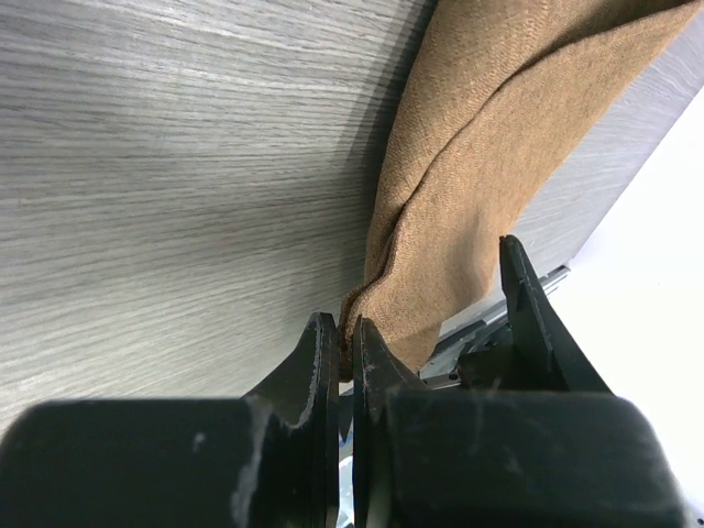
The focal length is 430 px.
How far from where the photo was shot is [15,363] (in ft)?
0.392

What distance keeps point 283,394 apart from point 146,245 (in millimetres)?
74

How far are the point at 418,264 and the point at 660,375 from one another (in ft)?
2.494

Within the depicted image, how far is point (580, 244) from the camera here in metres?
0.737

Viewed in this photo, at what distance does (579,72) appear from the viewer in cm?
22.2

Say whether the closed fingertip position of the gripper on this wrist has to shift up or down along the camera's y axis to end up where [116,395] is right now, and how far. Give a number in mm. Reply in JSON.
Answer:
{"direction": "down", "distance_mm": 29}

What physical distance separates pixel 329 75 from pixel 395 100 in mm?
38

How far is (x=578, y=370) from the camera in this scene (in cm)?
21.7

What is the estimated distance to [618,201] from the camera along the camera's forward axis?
0.739 m

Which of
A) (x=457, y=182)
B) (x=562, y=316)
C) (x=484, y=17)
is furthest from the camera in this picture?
(x=562, y=316)

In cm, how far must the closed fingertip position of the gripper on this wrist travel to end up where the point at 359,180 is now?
6.2

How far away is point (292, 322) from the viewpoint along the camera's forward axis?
21.4cm

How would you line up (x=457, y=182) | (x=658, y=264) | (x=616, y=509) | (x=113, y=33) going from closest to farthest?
(x=616, y=509) → (x=113, y=33) → (x=457, y=182) → (x=658, y=264)

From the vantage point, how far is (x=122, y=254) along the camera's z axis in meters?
0.122

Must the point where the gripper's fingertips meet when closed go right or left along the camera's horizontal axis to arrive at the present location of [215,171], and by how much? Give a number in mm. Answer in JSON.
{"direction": "left", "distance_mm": 37}

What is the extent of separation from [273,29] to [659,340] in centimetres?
86.2

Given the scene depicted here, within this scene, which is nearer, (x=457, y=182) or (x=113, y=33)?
(x=113, y=33)

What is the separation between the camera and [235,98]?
0.117 m

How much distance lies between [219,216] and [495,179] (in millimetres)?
165

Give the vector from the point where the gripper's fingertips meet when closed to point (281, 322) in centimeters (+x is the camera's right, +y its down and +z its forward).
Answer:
(-3.1, 0.9, 5.7)

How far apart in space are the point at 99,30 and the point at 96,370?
0.105 meters

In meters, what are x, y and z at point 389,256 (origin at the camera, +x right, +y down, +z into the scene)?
(0.016, -0.004, 0.189)

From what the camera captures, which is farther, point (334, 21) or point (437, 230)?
point (437, 230)

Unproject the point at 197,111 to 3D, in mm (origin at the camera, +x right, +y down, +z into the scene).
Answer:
(-40, -40, 111)

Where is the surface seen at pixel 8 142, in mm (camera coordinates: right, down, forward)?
(-70, -25, 87)

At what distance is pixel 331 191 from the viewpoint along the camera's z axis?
0.561 feet

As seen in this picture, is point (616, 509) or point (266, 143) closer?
point (616, 509)
